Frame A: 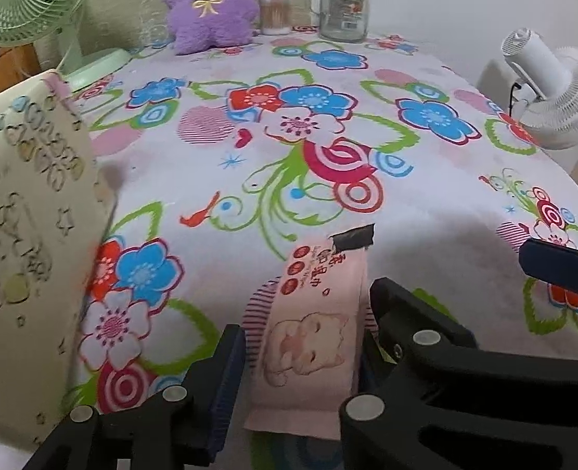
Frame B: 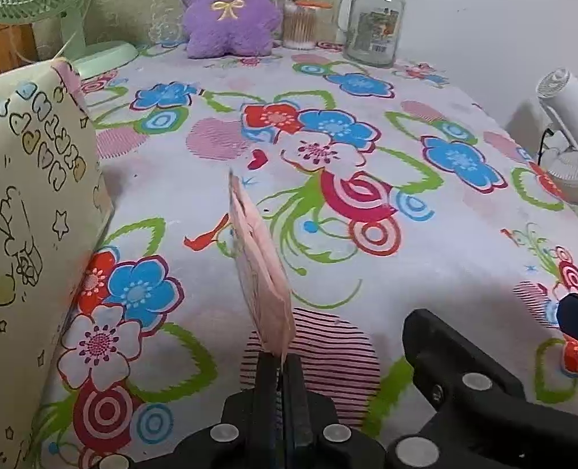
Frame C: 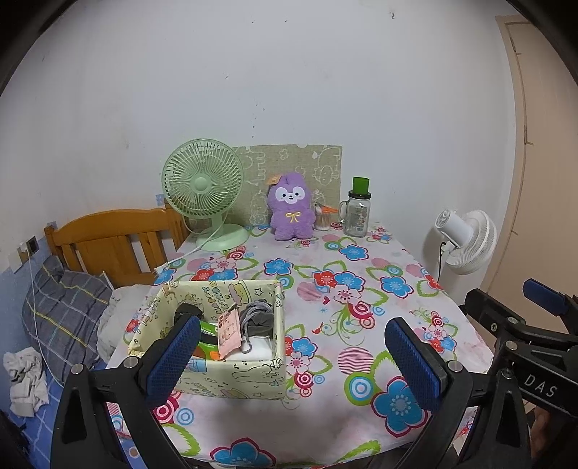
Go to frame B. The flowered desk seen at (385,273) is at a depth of 0.17 metres.
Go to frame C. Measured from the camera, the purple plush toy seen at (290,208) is 0.66 metres away.
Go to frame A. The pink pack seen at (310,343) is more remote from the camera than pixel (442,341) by 0.04 metres.
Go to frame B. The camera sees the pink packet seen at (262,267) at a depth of 0.13 metres.
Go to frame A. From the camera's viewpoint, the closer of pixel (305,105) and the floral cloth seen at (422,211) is the floral cloth seen at (422,211).
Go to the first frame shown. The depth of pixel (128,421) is 0.07 metres.
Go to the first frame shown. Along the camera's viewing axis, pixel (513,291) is 0.14 metres out.
